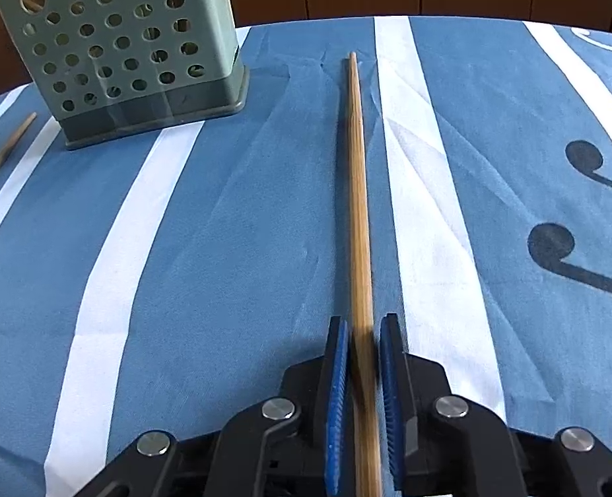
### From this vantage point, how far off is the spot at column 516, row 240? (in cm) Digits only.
14.0

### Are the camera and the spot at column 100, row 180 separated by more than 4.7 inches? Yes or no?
yes

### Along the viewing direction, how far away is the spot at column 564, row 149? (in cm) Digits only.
16.8

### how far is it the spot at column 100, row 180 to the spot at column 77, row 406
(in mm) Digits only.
125

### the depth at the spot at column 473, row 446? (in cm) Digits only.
6.4

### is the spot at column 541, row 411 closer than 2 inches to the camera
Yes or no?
no

